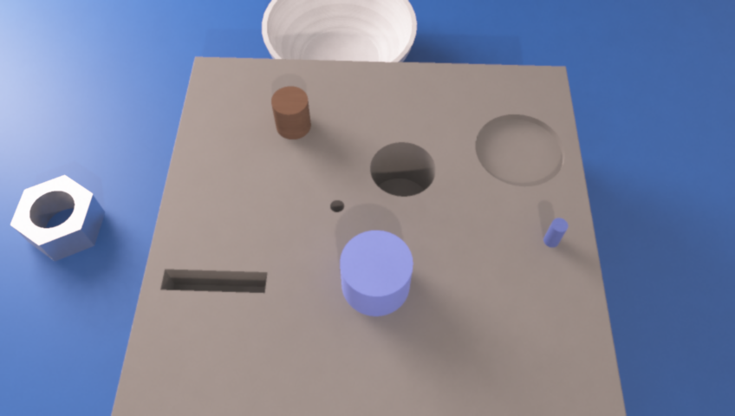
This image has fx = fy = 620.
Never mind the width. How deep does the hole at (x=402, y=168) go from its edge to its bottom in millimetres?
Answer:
32 millimeters.
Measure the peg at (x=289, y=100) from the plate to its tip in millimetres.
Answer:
19 millimeters.
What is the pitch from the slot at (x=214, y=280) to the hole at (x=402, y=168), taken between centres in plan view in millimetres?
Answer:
101 millimeters.
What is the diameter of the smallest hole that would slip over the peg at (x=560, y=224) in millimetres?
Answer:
7 millimeters.
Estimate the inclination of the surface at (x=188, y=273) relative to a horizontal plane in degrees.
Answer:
88°.
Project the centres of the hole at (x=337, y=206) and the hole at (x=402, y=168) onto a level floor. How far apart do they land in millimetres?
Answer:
37 millimeters.
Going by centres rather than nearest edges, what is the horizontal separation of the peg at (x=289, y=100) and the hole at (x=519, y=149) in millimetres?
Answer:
111 millimeters.
